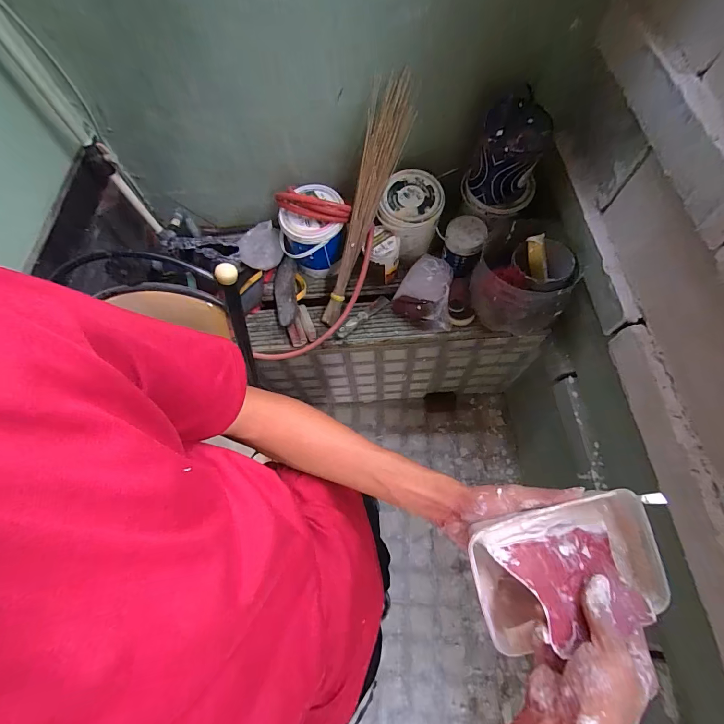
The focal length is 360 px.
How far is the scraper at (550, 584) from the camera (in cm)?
31.5
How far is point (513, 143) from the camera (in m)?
0.819
